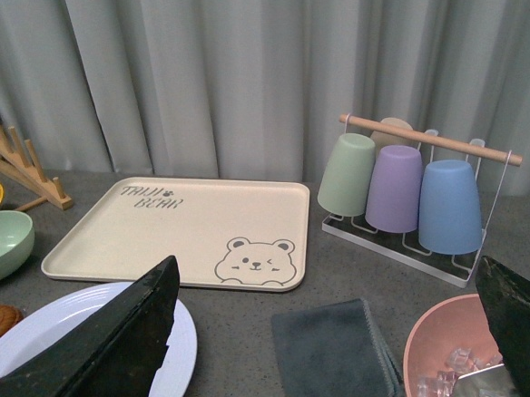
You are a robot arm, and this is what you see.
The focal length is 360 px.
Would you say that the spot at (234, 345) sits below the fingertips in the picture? Yes
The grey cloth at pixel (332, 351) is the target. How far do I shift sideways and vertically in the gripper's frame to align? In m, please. Right 0.037 m and down 0.288 m
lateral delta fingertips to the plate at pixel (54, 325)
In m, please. Left 0.278 m
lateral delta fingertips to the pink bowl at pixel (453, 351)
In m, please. Right 0.152 m
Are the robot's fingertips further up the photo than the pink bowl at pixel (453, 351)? Yes
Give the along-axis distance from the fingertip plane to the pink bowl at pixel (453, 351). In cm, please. About 14.9 cm
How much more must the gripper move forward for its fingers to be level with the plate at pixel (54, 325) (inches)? About 7.7 in
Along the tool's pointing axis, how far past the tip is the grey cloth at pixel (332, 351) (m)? About 0.175 m
